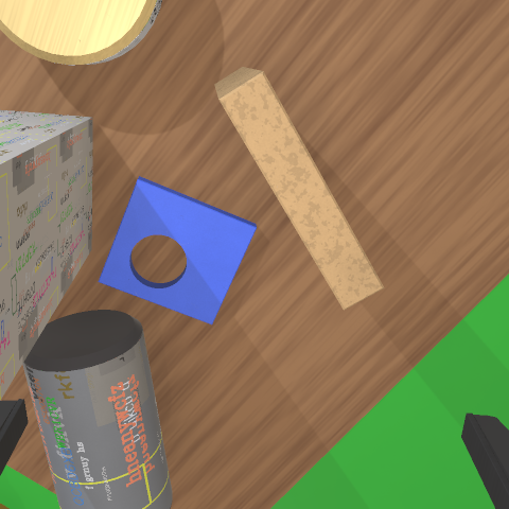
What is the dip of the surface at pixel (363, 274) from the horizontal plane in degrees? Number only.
0
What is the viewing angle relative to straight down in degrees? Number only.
19
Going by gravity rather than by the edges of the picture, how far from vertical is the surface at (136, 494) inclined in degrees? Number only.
55
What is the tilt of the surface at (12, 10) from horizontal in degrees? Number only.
0
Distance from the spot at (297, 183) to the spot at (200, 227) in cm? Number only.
12.9
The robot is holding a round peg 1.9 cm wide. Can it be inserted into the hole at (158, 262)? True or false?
true
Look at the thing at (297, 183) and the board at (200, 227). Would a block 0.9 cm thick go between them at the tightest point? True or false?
true
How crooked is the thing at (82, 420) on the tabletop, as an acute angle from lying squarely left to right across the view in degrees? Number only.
84
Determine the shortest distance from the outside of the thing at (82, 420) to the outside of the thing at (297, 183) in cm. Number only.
10.1
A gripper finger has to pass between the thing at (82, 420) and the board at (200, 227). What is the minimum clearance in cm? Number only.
1.1
